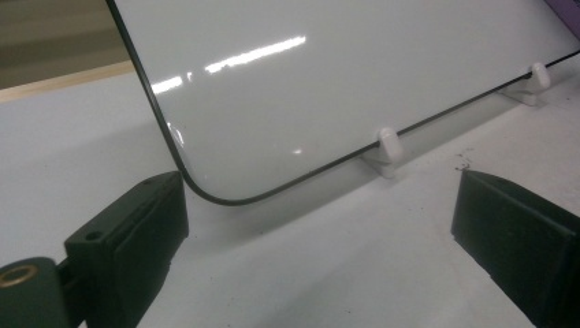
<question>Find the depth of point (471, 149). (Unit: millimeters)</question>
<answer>224 mm</answer>
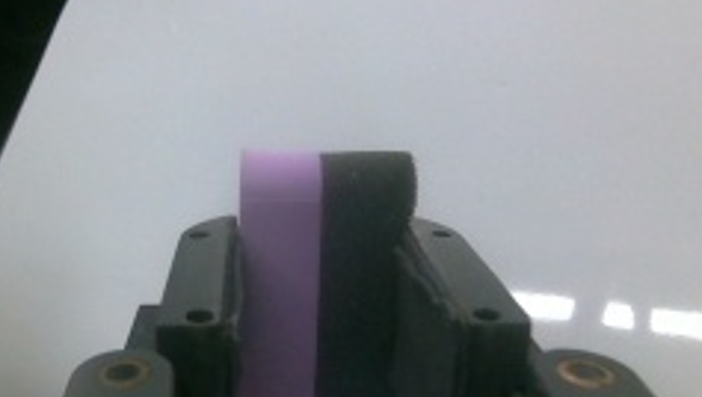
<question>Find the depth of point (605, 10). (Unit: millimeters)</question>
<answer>227 mm</answer>
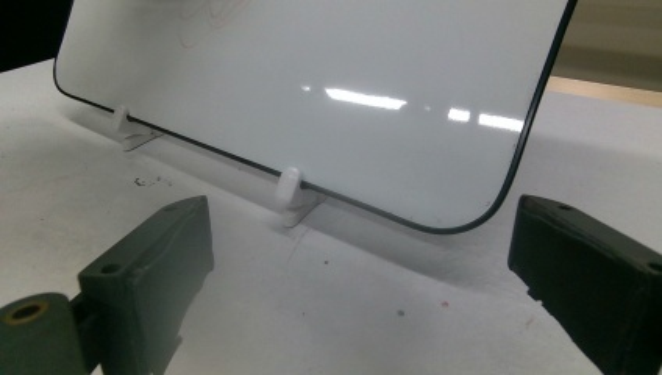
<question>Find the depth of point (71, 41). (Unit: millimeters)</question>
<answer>309 mm</answer>
